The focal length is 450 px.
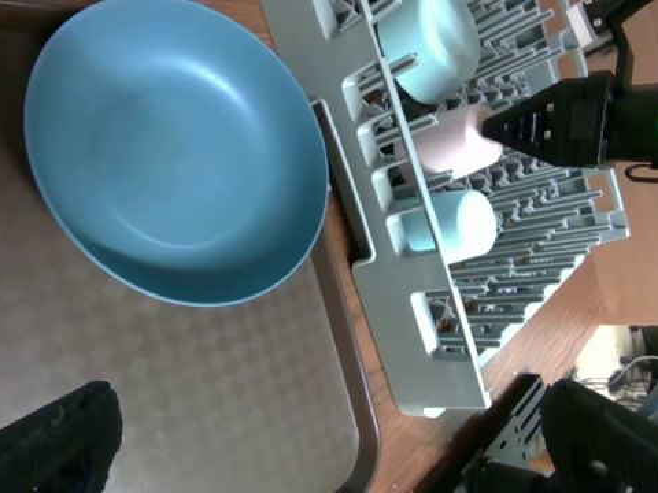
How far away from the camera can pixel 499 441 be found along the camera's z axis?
1.659 ft

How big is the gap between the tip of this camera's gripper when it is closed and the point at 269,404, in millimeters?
269

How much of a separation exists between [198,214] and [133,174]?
0.168 ft

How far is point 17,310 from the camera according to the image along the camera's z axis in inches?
9.78

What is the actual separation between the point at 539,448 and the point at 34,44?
656 millimetres

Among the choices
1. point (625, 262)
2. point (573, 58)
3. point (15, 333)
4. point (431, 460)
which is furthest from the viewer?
point (625, 262)

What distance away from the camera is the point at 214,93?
34.3 cm

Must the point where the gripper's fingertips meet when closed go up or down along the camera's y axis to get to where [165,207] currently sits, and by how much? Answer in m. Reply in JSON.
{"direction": "up", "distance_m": 0.061}

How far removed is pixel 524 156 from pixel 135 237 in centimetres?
57.2

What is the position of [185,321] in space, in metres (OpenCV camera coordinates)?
(-0.100, 0.052, 0.311)

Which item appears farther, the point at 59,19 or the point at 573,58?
the point at 573,58

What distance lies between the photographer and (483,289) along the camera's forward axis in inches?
17.20

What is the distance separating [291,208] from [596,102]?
23.4 cm

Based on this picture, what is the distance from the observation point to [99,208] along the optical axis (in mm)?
279

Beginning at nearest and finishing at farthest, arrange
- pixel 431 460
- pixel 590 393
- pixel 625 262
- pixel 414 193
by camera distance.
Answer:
pixel 590 393 < pixel 414 193 < pixel 431 460 < pixel 625 262

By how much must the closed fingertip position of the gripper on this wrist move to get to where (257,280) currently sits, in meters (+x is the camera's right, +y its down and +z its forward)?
(-0.049, -0.010, 0.216)

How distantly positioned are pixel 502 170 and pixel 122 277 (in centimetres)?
51.7

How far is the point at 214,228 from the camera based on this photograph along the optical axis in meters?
0.333

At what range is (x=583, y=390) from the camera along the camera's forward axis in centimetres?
8.2

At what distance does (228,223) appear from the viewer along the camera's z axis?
34.2 centimetres

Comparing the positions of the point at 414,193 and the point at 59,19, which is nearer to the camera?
the point at 59,19

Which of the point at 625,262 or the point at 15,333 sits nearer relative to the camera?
the point at 15,333

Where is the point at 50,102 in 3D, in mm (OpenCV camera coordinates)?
(-155, -80, 244)

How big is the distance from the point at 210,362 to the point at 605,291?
0.822 m

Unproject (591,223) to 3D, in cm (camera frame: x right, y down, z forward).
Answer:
(41.7, -3.6, 70.3)

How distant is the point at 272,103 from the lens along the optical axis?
13.81 inches

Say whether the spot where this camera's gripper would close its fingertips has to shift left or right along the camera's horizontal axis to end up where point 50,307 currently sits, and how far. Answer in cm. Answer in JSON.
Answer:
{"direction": "left", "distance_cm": 16.3}
